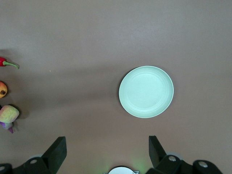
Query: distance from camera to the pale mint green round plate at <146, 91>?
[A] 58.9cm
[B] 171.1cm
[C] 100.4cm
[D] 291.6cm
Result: A
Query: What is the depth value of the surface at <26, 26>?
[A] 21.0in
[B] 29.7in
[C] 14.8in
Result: A
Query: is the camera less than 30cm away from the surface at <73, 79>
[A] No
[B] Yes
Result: A
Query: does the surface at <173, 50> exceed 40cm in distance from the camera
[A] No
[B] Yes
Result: B
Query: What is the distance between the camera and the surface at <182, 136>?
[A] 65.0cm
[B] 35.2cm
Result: A
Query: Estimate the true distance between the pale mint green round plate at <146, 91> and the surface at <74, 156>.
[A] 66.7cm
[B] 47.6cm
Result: B
